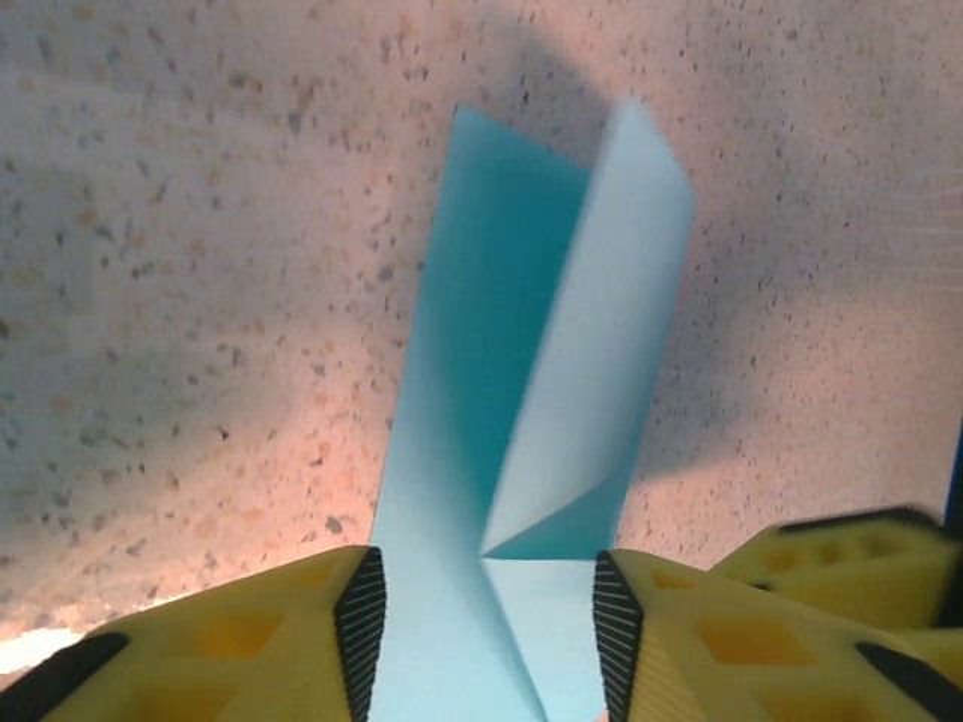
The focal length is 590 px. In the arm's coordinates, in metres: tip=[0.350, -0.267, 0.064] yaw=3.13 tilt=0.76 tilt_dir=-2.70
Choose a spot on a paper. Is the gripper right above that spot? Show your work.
Paper: at (512, 378)
Spot straight below the gripper: (341, 482)
Gap right in the picture ≈ 0.052 m
Gap up in the picture ≈ 0.018 m
Picture right, in the arm's axes = (cos(yaw), sin(yaw)) = (cos(3.13), sin(3.13)) = (-1.000, 0.012)
Picture up, in the arm's axes = (-sin(yaw), cos(yaw)) = (-0.012, -1.000)
Move = gap right * picture right + gap up * picture up = 0.052 * (-1.000, 0.012) + 0.018 * (-0.012, -1.000) = (-0.052, -0.017) m
Target = tip + move = (0.350, -0.267) + (-0.052, -0.017) = (0.298, -0.284) m
Distance to move = sqrt((-0.052)^2 + (-0.017)^2) = 0.055 m
Lined up (within 0.02 m)? 0.055 >= 0.02, so no
